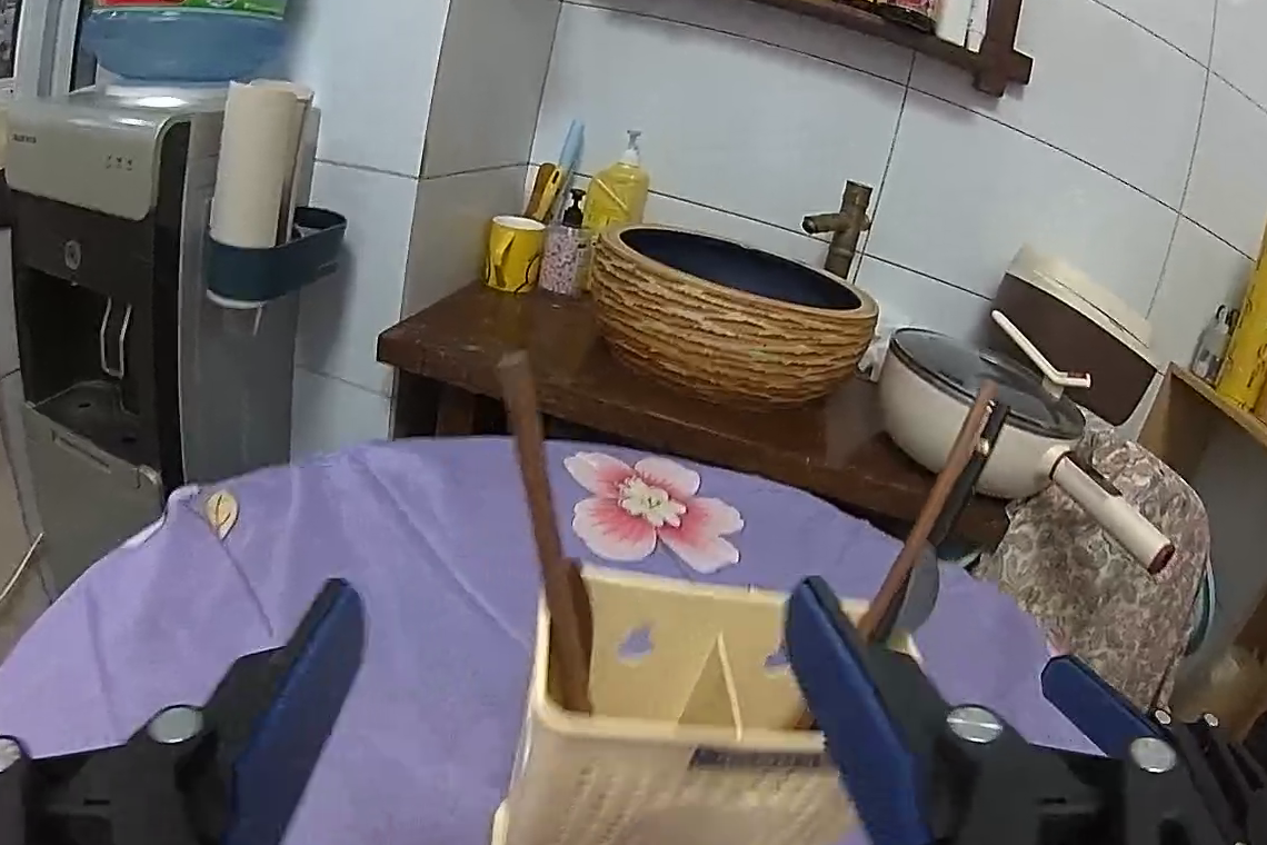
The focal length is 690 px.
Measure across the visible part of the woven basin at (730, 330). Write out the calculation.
Actual span ≈ 36.2 cm
Edge pixels: (591, 261), (855, 377)
Apparent span = √((855 - 591)² + (377 - 261)²) = 288 px
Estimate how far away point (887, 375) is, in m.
0.772
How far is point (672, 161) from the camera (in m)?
1.088
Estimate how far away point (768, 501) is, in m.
0.609
